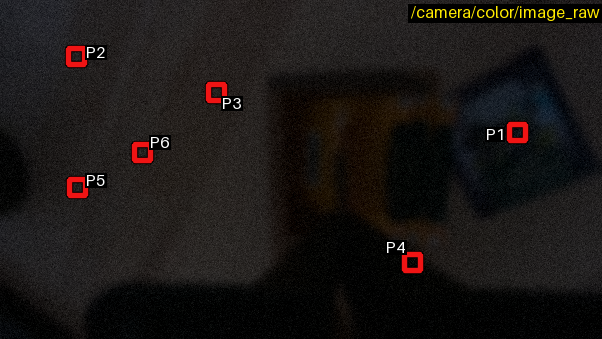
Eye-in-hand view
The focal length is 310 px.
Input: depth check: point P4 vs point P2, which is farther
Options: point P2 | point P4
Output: point P2
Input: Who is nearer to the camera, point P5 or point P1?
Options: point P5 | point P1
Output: point P1
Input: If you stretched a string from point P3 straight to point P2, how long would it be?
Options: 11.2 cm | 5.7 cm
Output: 11.2 cm
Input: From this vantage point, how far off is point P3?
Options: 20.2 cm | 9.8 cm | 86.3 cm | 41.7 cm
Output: 20.2 cm
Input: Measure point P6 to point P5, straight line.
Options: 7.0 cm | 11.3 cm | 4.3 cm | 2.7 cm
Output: 7.0 cm
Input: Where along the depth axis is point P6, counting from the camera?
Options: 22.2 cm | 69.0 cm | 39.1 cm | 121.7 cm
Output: 22.2 cm
